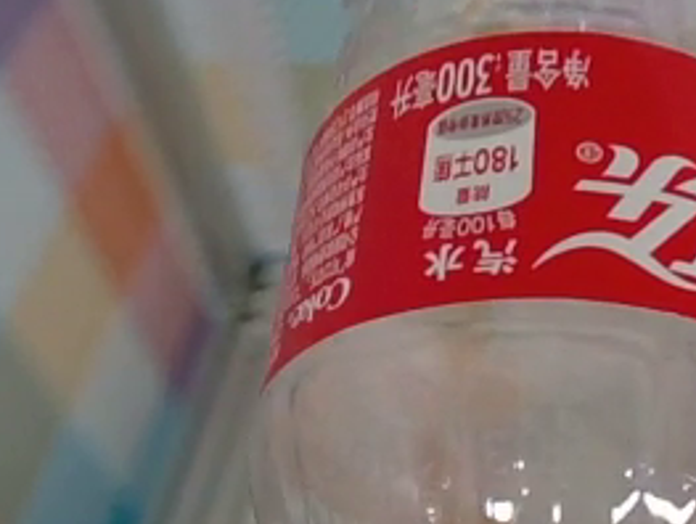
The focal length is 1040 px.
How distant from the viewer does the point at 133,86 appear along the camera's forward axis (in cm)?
69.4

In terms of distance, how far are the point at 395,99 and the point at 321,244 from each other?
1.9 centimetres

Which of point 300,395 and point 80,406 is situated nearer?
point 300,395

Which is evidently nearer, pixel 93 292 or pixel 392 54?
pixel 392 54

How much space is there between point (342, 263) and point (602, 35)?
3.8cm

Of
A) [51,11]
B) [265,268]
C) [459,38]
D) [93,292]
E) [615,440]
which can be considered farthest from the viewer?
[265,268]

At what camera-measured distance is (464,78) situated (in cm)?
11.6

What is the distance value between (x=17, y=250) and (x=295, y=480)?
522 millimetres

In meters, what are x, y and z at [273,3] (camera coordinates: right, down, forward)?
(-0.042, -0.155, 0.660)

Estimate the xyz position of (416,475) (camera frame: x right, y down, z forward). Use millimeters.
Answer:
(6, 19, 93)

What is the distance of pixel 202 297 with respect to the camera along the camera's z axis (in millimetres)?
815

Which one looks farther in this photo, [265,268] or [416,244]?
[265,268]

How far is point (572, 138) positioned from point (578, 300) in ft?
0.062

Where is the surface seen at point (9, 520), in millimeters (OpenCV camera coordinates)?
(-180, 140, 588)

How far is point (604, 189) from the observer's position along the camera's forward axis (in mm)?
102

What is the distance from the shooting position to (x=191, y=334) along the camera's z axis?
803 millimetres

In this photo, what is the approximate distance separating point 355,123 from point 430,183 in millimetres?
18

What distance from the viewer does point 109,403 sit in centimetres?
68.9

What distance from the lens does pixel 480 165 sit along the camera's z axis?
0.352 ft

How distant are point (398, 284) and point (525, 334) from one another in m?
0.015

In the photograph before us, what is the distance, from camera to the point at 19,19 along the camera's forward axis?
0.594m

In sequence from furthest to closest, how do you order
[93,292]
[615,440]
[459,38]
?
[93,292] > [459,38] > [615,440]

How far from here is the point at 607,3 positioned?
4.68 inches
